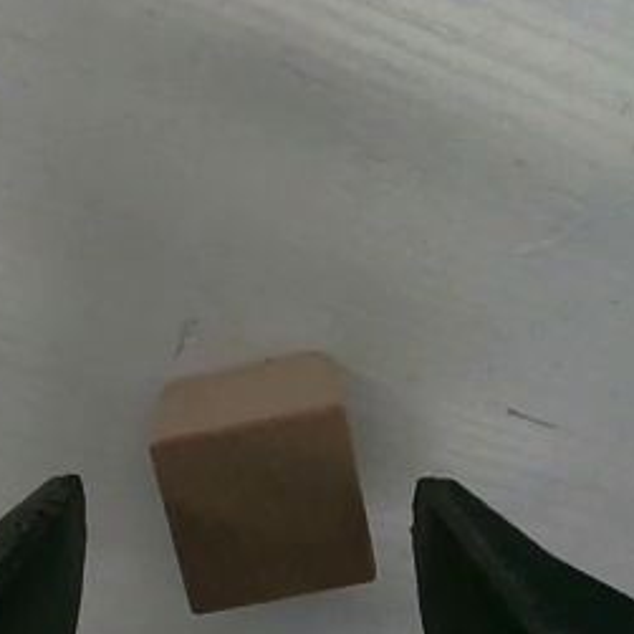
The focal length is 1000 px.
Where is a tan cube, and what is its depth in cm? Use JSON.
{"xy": [253, 455], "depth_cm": 14.8}
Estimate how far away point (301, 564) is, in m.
0.154
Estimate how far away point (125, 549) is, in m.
0.182
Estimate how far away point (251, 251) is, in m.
0.168
